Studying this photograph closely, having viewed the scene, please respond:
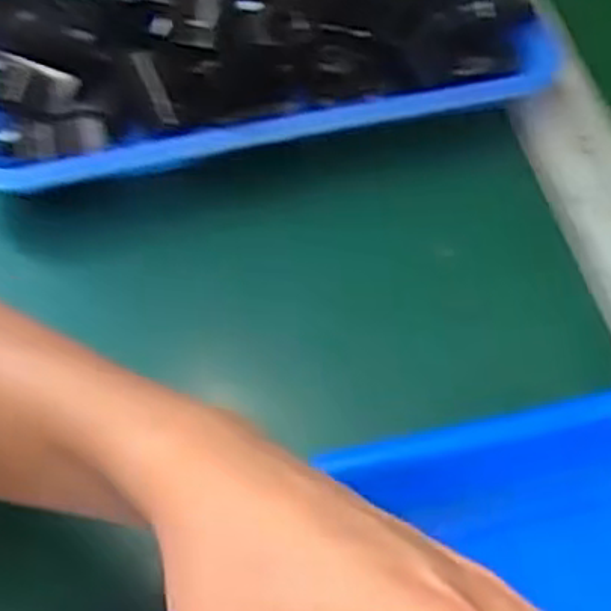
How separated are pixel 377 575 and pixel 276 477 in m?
0.040

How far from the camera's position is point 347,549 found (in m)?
0.237

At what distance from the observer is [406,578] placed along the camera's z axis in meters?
0.229

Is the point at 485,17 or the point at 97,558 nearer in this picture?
the point at 97,558

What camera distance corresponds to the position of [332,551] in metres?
0.238

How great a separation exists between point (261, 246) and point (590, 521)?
0.805 ft

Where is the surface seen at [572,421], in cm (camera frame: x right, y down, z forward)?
(10.3, 4.5, 38.1)

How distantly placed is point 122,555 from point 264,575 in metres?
0.180

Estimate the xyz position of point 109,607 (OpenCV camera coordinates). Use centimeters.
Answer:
(-7.8, 12.1, 40.8)

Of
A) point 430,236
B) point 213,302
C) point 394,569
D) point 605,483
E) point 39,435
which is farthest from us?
point 213,302

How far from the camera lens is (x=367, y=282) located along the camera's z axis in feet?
1.797

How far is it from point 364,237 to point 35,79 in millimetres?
205

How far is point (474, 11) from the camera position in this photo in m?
0.569

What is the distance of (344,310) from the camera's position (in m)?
0.562

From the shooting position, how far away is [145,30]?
22.08 inches

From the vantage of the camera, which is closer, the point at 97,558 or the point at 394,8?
the point at 97,558

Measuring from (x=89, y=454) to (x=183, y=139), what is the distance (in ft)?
0.842

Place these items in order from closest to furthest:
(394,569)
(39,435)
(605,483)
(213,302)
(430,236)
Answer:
1. (394,569)
2. (39,435)
3. (605,483)
4. (430,236)
5. (213,302)

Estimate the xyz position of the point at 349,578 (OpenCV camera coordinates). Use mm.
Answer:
(10, 63, 233)

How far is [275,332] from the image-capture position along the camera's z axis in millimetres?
580

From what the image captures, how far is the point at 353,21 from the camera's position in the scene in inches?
21.75

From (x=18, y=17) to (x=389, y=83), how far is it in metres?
0.206

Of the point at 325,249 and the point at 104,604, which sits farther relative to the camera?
the point at 325,249
